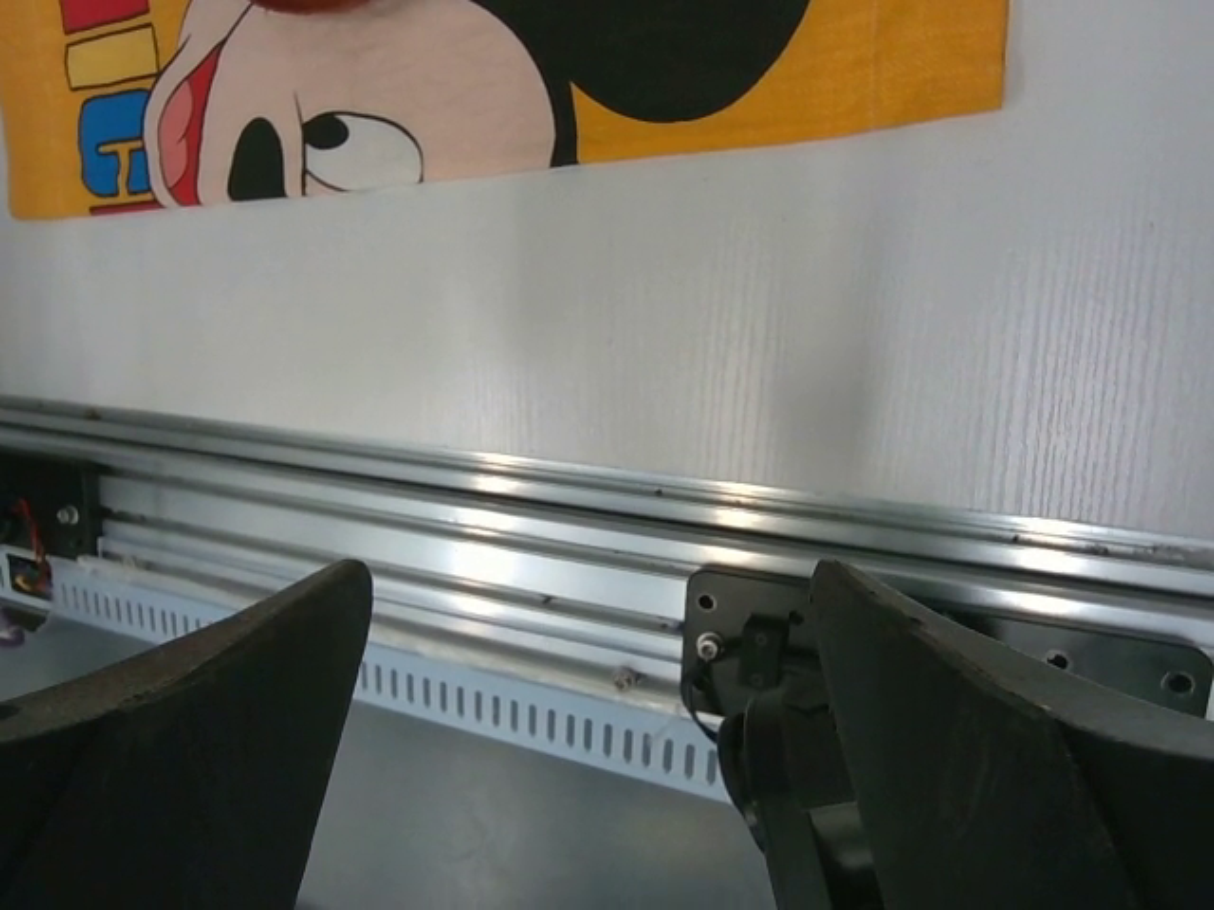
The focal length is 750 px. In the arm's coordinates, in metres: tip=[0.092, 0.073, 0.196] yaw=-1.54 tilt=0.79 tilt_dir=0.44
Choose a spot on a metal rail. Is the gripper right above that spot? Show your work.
Metal rail: at (571, 514)
Spot straight below the gripper: (758, 440)
Error right in the picture: about -0.090 m
Error up in the picture: about -0.042 m
Picture right, in the arm's axes = (cos(yaw), sin(yaw)) = (cos(-1.54), sin(-1.54)) = (0.031, -1.000)
Picture up, in the arm's axes = (-sin(yaw), cos(yaw)) = (1.000, 0.031)
Move = error right * picture right + error up * picture up = -0.090 * (0.031, -1.000) + (-0.042) * (1.000, 0.031) = (-0.045, 0.089) m
Target = tip + move = (0.092, 0.073) + (-0.045, 0.089) = (0.047, 0.162) m
Distance to move = sqrt((-0.045)^2 + 0.089^2) = 0.100 m
Lined up (within 0.02 m)? 0.100 >= 0.02, so no
